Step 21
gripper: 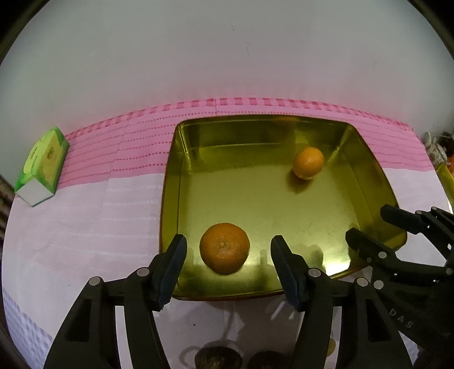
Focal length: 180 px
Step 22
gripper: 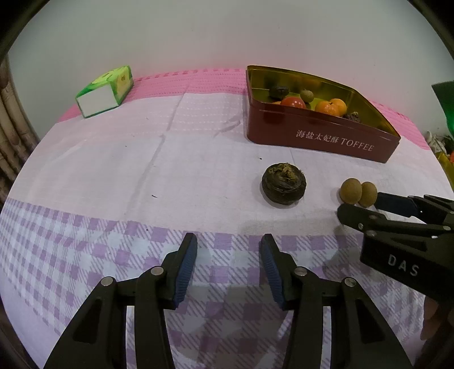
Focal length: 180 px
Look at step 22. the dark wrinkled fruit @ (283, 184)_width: 37 millimetres
